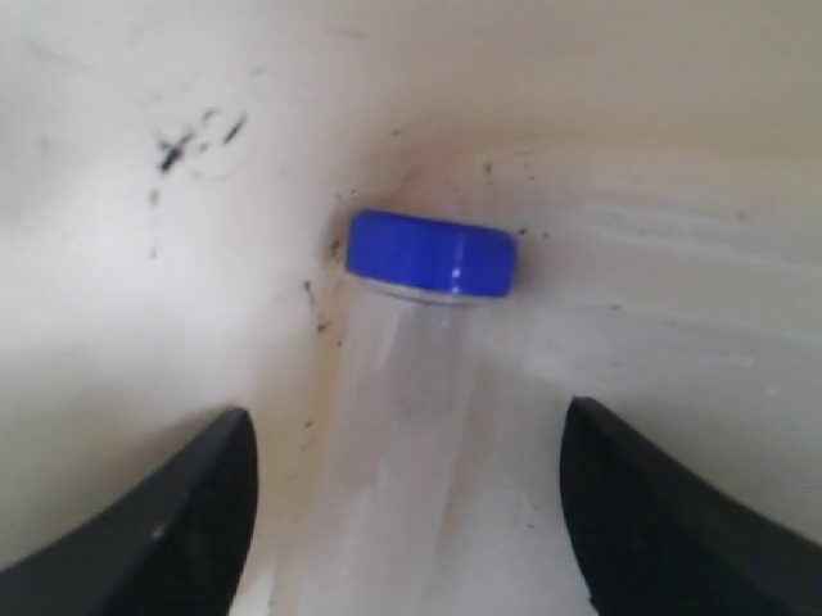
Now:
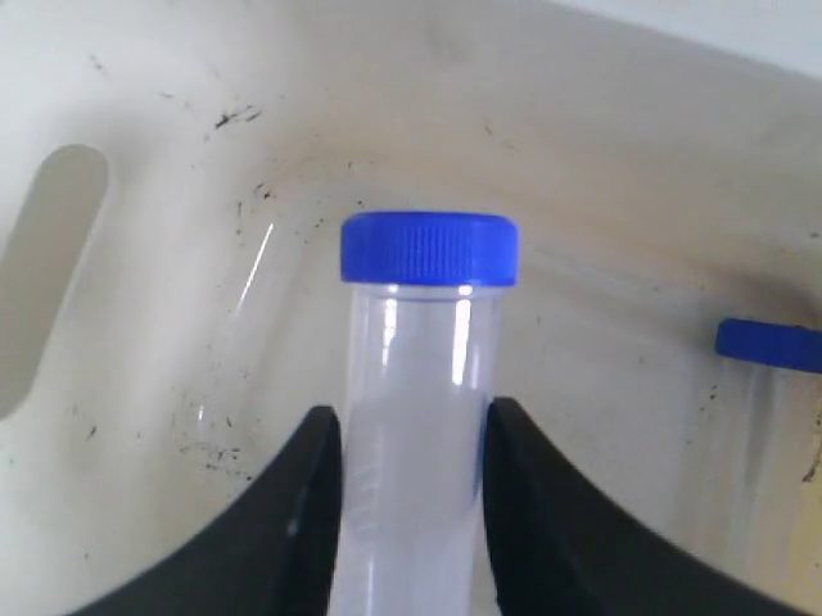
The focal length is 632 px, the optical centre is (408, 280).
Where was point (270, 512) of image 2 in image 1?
on the gripper
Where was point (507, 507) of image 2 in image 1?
on the gripper
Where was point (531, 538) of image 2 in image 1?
on the gripper
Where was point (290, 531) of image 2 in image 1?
on the gripper
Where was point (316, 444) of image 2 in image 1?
on the gripper
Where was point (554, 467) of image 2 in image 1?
on the gripper
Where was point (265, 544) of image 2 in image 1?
on the gripper
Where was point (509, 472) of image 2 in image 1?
on the gripper
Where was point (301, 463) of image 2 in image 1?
on the gripper
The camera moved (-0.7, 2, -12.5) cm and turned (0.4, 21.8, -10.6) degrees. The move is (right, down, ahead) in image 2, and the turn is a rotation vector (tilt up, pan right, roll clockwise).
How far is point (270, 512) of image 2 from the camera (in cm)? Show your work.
Same point in image 1: it moves with the camera, so can't triangulate
Estimated depth ≈ 8.0 cm
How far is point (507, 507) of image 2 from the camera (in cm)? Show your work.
Same point in image 1: it moves with the camera, so can't triangulate
Estimated depth ≈ 8.2 cm
